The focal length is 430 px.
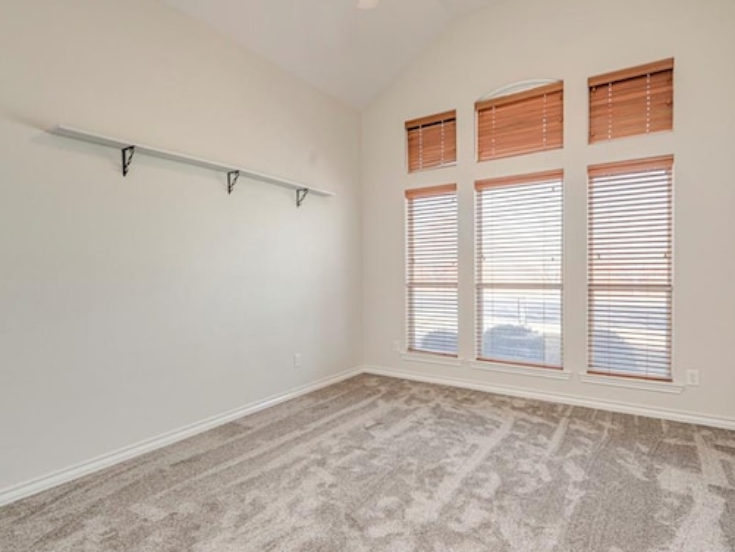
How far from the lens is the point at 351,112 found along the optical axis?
490 cm

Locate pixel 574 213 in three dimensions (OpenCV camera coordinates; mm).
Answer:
(1825, -552, 3848)

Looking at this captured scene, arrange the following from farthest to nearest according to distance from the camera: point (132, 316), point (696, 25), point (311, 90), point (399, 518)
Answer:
point (311, 90)
point (696, 25)
point (132, 316)
point (399, 518)

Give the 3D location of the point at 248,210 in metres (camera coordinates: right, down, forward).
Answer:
(-1.03, -0.56, 3.63)

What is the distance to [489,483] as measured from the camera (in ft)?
8.05

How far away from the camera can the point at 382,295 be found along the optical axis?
4988mm

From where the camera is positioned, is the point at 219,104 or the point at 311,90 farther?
the point at 311,90

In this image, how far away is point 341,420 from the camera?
3.45m

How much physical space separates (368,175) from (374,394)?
2488 millimetres

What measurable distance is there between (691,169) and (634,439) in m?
2.09

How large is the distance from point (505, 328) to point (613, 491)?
2.02 meters

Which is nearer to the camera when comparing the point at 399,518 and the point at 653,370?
the point at 399,518

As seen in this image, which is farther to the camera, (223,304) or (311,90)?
(311,90)

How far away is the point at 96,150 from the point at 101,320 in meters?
1.07

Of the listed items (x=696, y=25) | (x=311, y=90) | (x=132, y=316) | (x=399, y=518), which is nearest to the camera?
(x=399, y=518)

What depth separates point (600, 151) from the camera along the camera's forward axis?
12.2 ft

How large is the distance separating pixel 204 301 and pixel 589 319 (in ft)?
10.7

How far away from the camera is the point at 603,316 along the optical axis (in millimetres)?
3784

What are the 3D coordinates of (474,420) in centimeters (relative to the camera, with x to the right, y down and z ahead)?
(85, 116, 347)

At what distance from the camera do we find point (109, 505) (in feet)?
7.16

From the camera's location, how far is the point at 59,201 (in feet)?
7.94

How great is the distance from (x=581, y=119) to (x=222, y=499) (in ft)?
13.1

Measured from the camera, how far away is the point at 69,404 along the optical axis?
2479 mm
